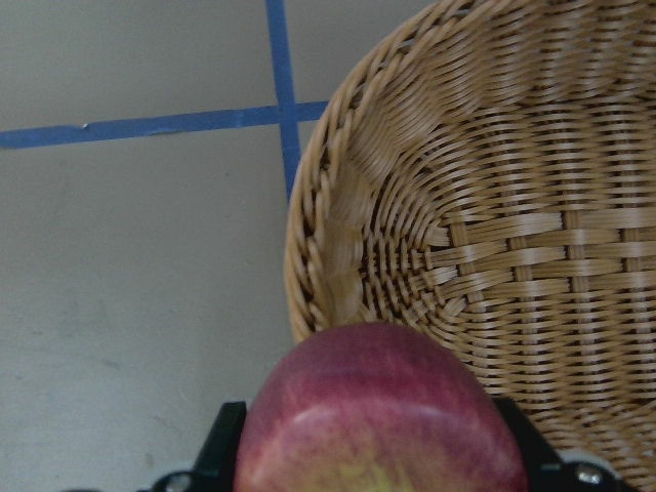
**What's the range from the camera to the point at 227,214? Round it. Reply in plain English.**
Maybe 26 centimetres.

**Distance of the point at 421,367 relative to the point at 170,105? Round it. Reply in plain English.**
I get 20 centimetres.

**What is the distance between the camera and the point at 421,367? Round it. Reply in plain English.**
13 centimetres.

